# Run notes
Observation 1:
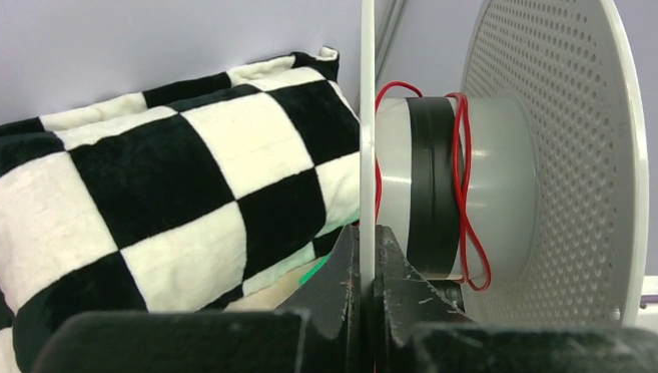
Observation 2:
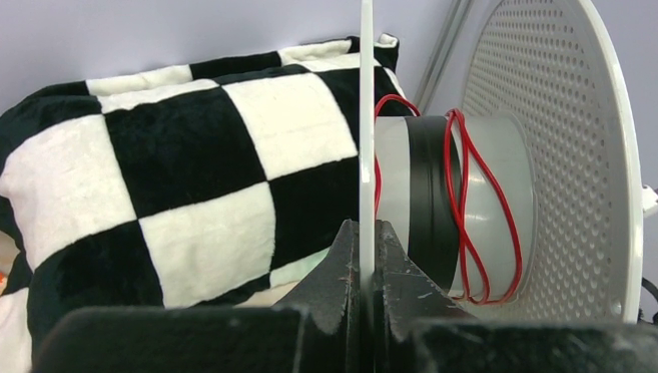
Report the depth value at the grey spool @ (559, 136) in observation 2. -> About 14.9 cm
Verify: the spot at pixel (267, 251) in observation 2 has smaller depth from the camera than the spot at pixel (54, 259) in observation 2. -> No
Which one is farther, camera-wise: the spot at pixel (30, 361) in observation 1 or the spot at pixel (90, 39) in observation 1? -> The spot at pixel (90, 39) in observation 1
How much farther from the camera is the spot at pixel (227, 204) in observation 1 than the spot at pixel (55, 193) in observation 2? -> 10.5 cm
